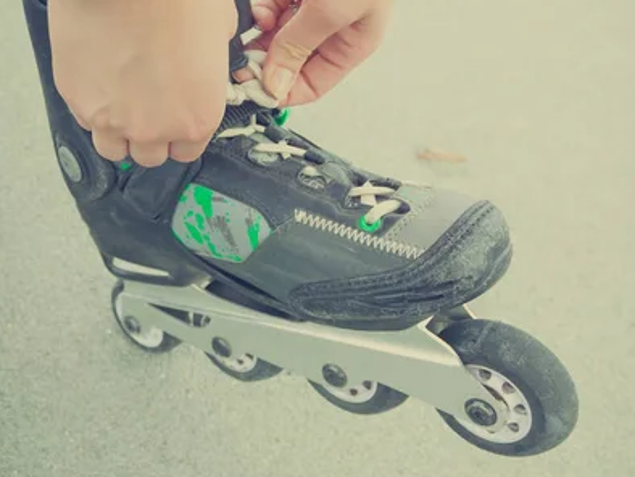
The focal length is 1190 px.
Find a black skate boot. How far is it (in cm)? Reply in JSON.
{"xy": [307, 261], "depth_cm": 64.8}
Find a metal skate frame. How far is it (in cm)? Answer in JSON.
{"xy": [316, 344], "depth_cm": 67.5}
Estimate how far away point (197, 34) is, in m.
0.54
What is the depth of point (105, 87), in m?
0.54
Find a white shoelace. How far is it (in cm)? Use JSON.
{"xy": [289, 150], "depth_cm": 66.9}
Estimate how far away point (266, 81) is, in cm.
64.4
